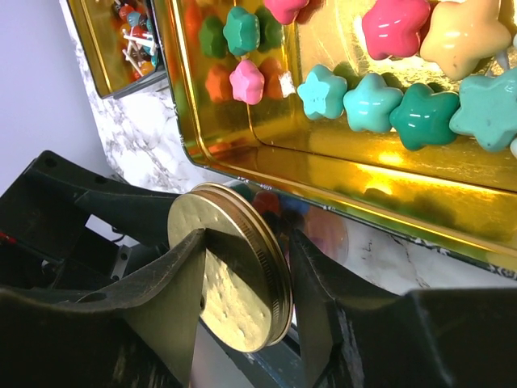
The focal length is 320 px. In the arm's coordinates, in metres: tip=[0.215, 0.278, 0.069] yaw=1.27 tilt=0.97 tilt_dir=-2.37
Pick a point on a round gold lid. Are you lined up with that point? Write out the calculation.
Round gold lid: at (246, 284)
Going straight down, the gripper lands at: (247, 237)
Gap right in the image ≈ 0.014 m
Gap up in the image ≈ -0.014 m
Image right, in the arm's axes = (cos(yaw), sin(yaw)) = (cos(1.27), sin(1.27)) = (0.296, 0.955)
Image up, in the arm's axes = (-sin(yaw), cos(yaw)) = (-0.955, 0.296)
Move = gap right · image right + gap up · image up = 0.014 · (0.296, 0.955) + (-0.014) · (-0.955, 0.296) = (0.018, 0.009) m
New position = tip + move = (0.215, 0.278) + (0.018, 0.009) = (0.233, 0.287) m
Distance to move = √(0.018² + 0.009²) = 0.02012 m
Lined up (within 0.02 m)? 0.02012 ≥ 0.02, so no
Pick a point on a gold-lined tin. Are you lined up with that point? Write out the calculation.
Gold-lined tin: at (229, 139)
Going straight down, the gripper lands at: (247, 237)
Gap right in the image ≈ -0.059 m
Gap up in the image ≈ 0.028 m
Image right, in the arm's axes = (cos(yaw), sin(yaw)) = (cos(1.27), sin(1.27)) = (0.296, 0.955)
Image up, in the arm's axes = (-sin(yaw), cos(yaw)) = (-0.955, 0.296)
Move = gap right · image right + gap up · image up = -0.059 · (0.296, 0.955) + 0.028 · (-0.955, 0.296) = (-0.044, -0.048) m
New position = tip + move = (0.215, 0.278) + (-0.044, -0.048) = (0.171, 0.230) m
Distance to move = √((-0.044)² + (-0.048)²) = 0.065 m
Lined up (within 0.02 m)? 0.065 ≥ 0.02, so no
